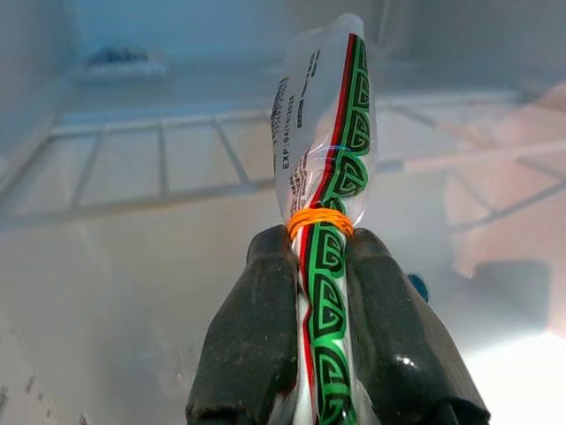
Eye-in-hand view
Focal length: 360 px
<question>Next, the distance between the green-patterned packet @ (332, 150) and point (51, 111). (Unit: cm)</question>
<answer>18.4</answer>
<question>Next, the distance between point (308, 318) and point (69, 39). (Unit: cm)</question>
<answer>29.7</answer>
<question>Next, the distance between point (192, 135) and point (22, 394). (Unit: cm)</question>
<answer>13.6</answer>
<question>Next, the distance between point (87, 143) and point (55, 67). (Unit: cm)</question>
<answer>9.1</answer>
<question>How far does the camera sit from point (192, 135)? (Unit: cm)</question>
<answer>19.8</answer>
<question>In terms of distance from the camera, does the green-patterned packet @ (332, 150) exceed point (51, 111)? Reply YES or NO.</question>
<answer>NO</answer>
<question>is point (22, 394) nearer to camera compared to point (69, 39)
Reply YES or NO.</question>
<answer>YES</answer>
